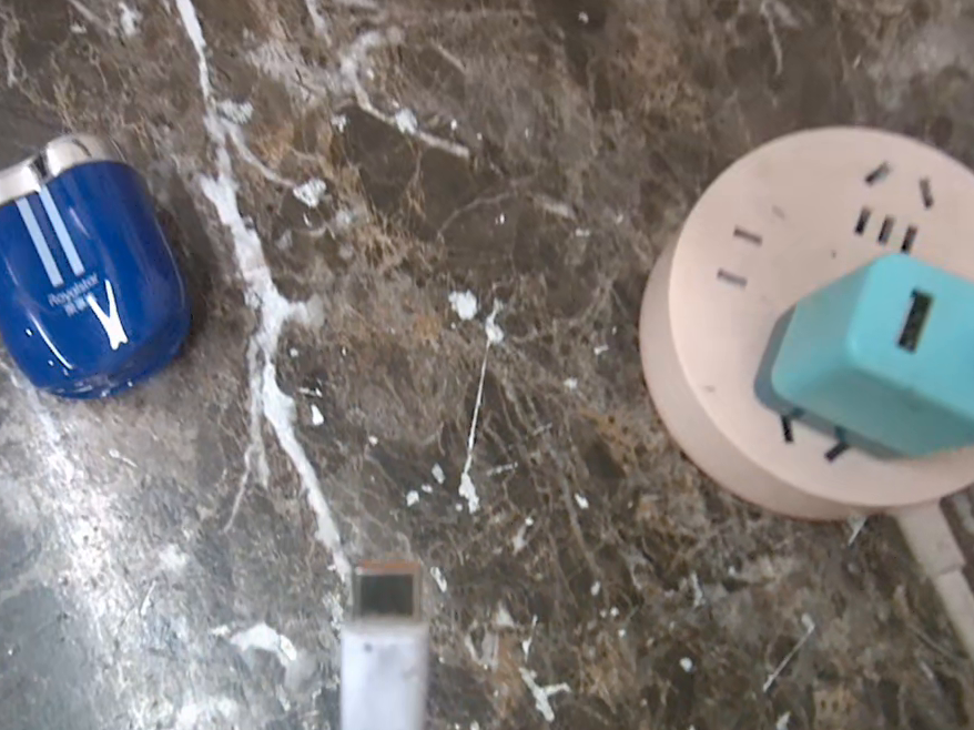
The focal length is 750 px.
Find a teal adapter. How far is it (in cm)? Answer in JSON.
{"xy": [876, 358], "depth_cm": 15.3}
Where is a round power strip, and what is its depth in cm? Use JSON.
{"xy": [824, 201], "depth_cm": 20.8}
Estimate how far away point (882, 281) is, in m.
0.154
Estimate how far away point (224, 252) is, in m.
0.247
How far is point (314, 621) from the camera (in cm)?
22.2
